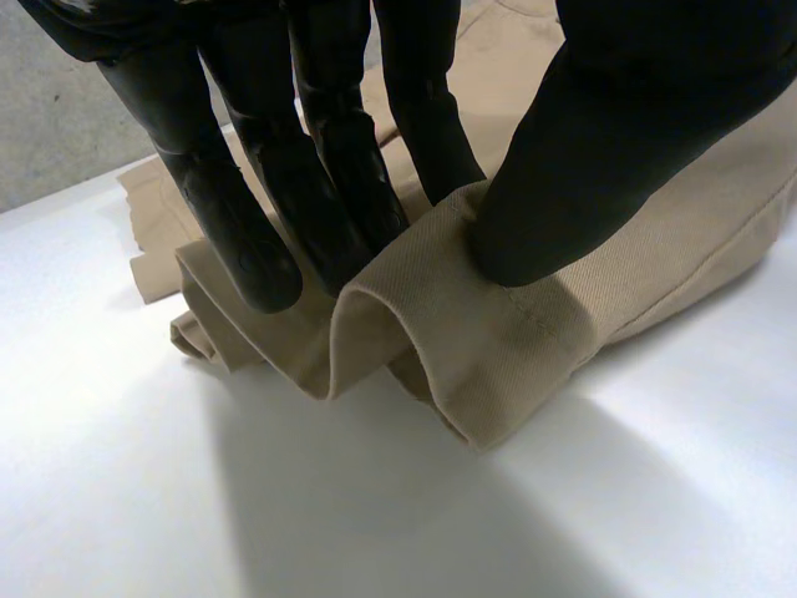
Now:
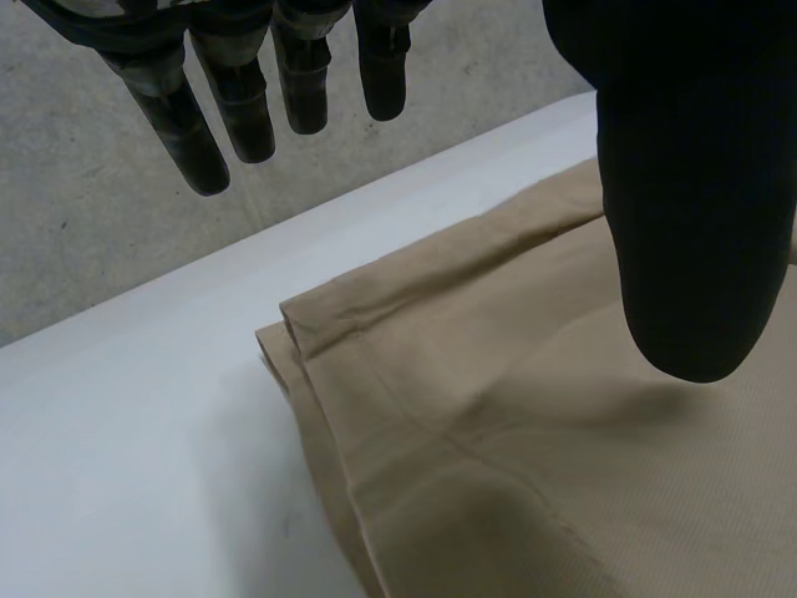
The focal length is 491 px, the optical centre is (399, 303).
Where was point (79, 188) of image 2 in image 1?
[68, 61]
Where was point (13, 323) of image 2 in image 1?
[14, 189]
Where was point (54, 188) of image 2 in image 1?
[44, 59]
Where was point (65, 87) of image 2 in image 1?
out of view
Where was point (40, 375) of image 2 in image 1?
[37, 231]
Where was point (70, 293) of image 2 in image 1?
[66, 165]
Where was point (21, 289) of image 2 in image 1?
[20, 157]
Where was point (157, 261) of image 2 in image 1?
[147, 140]
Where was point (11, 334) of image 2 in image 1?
[14, 199]
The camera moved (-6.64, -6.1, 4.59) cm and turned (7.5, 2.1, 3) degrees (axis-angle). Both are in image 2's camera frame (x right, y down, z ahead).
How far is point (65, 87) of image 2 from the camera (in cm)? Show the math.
Same point in image 1: out of view, so can't triangulate
Depth ≈ 53.3 cm
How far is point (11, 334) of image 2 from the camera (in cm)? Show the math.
Same point in image 1: (14, 199)
Lens distortion: small
Corrected for the turn = (14, 199) rotated by (-7.5, -2.1, -3) degrees = (-13, 283)
Shift in y = 283 − 334 = -51 px
Pixels from centre = 283 − 303 = -20 px
Depth = (focal length × move down − pixels from centre × move ahead) ÷ shift = (491 × (-6.1) − (-20) × 4.59) ÷ (-51) = (-2995.1 − (-91.8)) ÷ (-51) = -2903.3 ÷ (-51) = 56.9 cm
